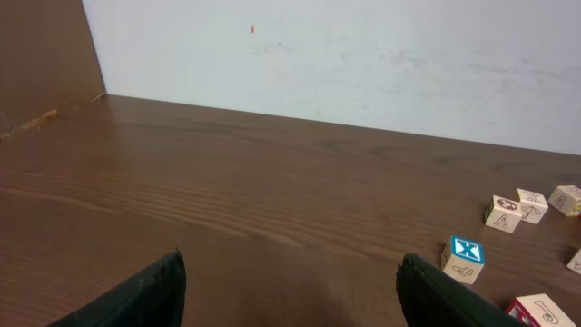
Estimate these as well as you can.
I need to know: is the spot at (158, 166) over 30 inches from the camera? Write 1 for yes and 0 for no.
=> 0
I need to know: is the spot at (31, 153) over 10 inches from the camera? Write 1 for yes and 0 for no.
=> 1
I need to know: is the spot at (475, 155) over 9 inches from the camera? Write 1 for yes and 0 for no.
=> 1
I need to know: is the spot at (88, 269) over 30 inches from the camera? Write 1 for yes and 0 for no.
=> 0
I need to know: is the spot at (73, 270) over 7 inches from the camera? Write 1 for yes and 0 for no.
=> 1
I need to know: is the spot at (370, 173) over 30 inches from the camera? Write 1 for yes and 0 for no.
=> 0
